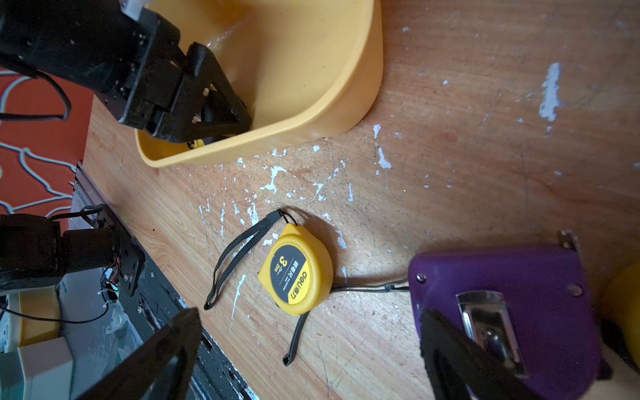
### Is the round yellow tape measure @ (296, 271) still farther away than 10 cm along the line the tool tip is pointing? Write 1 for yes and 0 for no.
0

### Where is the round yellow tape measure @ (296, 271) left-right relative to the gripper fingers, and how far? Answer in a sentence.
The lateral offset of the round yellow tape measure @ (296, 271) from the gripper fingertips is 1.3 cm left.

